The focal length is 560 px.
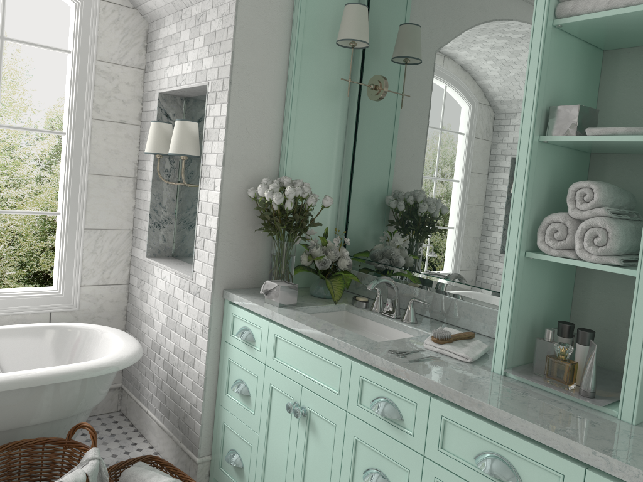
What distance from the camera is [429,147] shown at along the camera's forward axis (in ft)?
9.41

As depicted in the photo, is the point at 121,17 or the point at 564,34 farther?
the point at 121,17

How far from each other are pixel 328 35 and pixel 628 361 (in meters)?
2.31

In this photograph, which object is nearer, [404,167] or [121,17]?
[404,167]

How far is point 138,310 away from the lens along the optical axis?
3781mm

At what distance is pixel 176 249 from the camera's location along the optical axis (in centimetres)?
376

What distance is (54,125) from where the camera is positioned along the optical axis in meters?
8.19

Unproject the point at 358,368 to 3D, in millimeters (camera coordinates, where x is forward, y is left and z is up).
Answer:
(2178, -146, -592)

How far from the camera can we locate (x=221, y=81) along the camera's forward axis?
2970mm

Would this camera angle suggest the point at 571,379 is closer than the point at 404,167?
No

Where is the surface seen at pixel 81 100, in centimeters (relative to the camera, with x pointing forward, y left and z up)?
(360, 155, 76)

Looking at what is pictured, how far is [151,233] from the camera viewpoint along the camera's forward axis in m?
3.70

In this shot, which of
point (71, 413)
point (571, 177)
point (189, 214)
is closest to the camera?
point (571, 177)

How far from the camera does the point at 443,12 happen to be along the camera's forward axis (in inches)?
111

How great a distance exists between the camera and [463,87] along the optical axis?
272cm

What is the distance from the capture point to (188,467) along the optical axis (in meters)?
3.13

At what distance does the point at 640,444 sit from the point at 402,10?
2.37m

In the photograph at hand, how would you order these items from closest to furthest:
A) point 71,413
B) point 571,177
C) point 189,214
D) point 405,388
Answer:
point 405,388, point 571,177, point 71,413, point 189,214

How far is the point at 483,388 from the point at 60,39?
8.25 m

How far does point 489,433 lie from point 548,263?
72 cm

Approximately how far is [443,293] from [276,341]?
0.85 metres

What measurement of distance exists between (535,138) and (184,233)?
2426 millimetres

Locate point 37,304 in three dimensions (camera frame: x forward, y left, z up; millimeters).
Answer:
(3570, 1823, -559)
